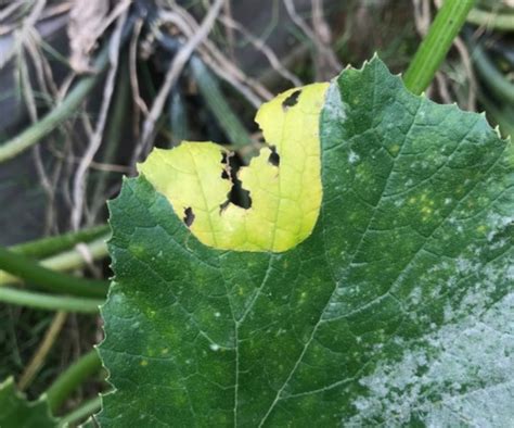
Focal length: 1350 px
Estimate how far the leaf stem seen at [42, 350] lies from the dried twig seen at [99, 125] in the physical scene. Report lengths in millimetres. Answer in a sentence. They're about 134 mm apart.
